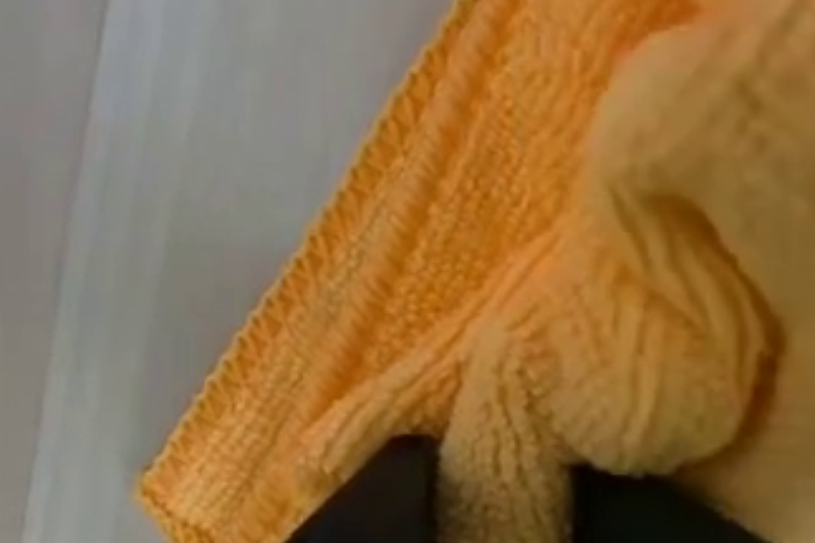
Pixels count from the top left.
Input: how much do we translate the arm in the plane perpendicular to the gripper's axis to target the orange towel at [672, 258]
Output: 19 mm to the right and 32 mm up in the gripper frame.
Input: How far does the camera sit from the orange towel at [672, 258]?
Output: Roughly 90 mm from the viewpoint.
